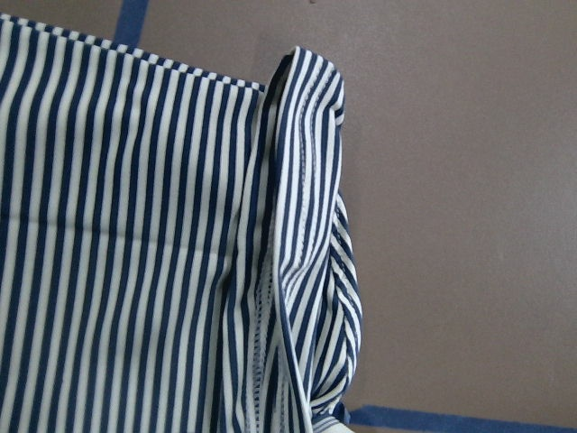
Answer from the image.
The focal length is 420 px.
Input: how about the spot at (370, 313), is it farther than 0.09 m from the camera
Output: Yes
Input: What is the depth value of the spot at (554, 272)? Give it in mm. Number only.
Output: 236
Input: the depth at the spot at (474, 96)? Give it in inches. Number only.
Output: 8.8
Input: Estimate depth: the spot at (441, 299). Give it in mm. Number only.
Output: 213
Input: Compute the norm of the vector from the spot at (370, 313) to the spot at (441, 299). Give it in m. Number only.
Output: 0.041
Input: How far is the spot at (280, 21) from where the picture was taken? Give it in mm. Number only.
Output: 194
